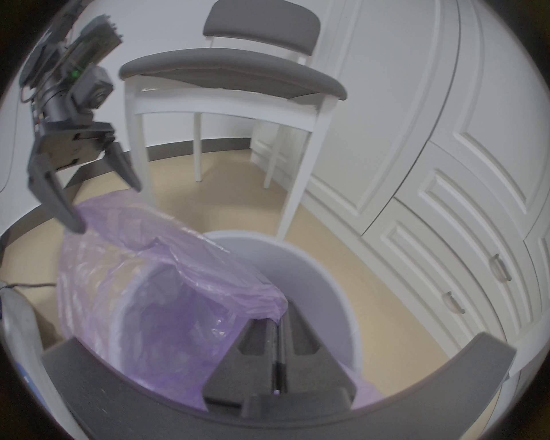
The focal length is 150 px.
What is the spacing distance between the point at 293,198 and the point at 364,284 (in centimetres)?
39.1

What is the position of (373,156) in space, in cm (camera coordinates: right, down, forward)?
(29.6, -19.2, 37.2)

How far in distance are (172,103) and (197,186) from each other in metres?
0.49

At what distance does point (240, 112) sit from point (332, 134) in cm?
38.5

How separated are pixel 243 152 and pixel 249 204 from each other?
0.62m

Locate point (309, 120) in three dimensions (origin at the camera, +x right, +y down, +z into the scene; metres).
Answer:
(0.057, -0.165, 0.215)

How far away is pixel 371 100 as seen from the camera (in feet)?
1.01

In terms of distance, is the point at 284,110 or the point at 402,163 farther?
the point at 402,163

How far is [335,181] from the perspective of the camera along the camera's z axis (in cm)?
50.7

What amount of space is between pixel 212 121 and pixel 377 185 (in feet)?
3.19

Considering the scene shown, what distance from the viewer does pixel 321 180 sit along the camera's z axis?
0.56 m

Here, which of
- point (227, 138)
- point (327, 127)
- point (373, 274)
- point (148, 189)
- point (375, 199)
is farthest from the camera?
point (227, 138)

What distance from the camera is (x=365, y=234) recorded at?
467 mm

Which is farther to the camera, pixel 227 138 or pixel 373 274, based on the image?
pixel 227 138

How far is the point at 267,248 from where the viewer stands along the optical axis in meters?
0.18

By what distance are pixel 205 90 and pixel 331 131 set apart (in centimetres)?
43.5

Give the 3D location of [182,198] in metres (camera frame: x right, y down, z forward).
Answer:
(-0.375, -0.089, 0.537)

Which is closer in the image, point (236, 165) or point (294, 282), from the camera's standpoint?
point (294, 282)

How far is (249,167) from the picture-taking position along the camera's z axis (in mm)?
863

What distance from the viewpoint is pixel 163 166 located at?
2.279 feet

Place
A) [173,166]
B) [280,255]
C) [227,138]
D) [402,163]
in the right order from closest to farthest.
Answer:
1. [280,255]
2. [402,163]
3. [173,166]
4. [227,138]

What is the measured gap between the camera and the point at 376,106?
1.011 ft

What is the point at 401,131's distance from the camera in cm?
28.5
